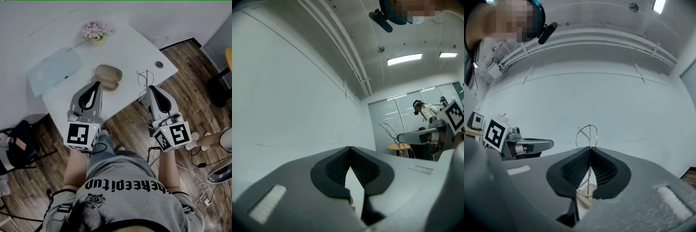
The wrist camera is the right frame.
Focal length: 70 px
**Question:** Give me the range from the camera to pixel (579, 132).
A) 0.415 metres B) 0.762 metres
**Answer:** B

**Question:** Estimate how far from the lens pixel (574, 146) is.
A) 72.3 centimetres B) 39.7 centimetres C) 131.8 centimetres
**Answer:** A

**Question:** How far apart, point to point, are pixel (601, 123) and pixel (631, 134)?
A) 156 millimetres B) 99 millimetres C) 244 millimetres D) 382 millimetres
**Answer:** D

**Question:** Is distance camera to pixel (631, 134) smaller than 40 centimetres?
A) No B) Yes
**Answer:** A

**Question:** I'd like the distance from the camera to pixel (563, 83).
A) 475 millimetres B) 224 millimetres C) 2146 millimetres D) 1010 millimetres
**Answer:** D

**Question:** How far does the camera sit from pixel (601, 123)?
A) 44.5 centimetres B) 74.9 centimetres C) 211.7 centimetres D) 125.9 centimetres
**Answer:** B

